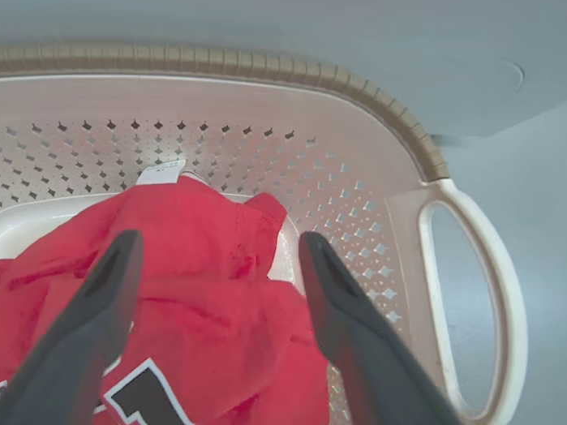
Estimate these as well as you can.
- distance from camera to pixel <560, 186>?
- 433 mm
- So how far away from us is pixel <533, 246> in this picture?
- 403 mm
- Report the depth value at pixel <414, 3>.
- 204 mm
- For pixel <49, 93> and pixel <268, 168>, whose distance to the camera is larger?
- Pixel <268, 168>
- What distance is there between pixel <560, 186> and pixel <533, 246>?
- 80 mm
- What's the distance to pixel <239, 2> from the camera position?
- 179 mm
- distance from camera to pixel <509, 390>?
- 134 mm
